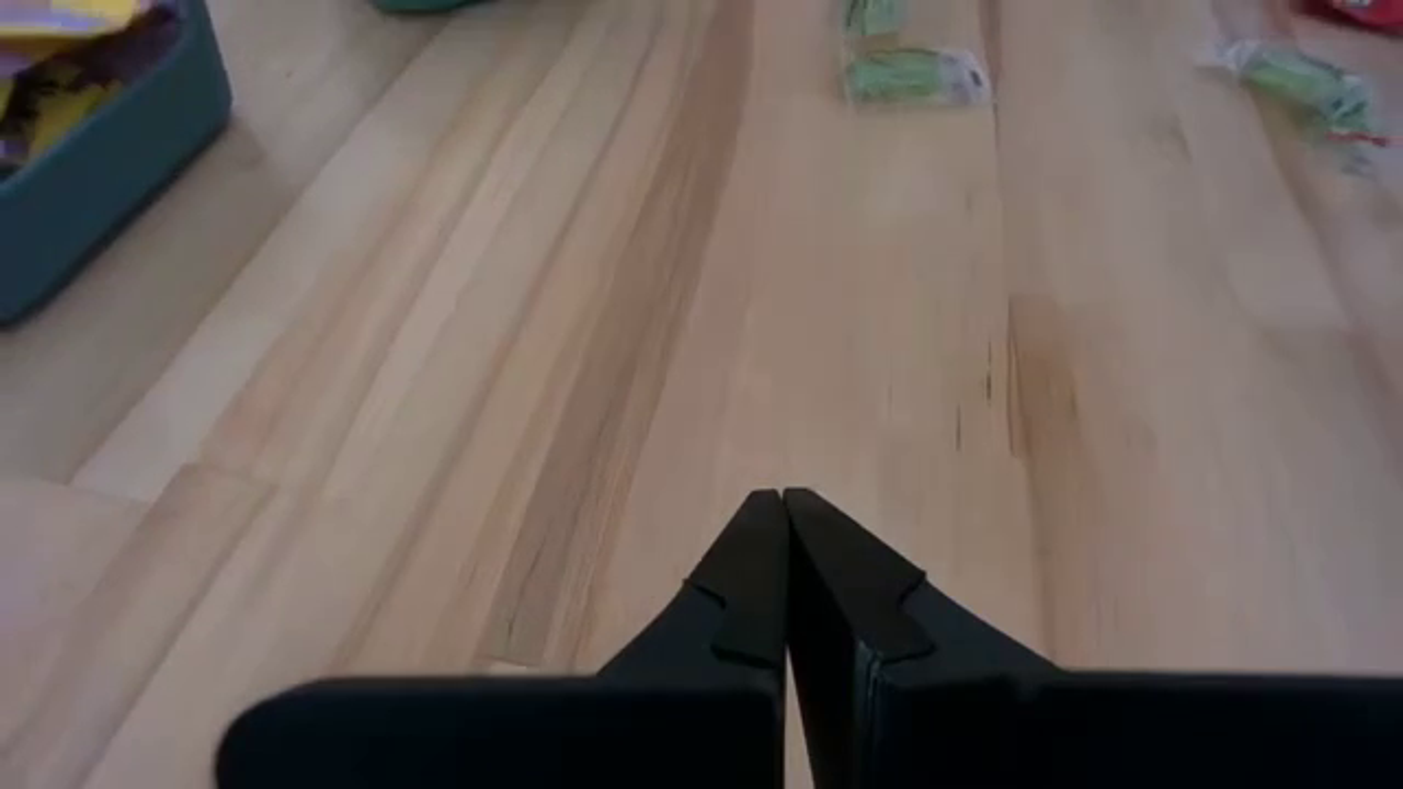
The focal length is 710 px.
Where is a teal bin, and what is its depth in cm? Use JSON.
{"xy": [75, 196], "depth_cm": 20.6}
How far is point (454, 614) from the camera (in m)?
0.172
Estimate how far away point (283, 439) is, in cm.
19.4
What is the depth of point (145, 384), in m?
0.199
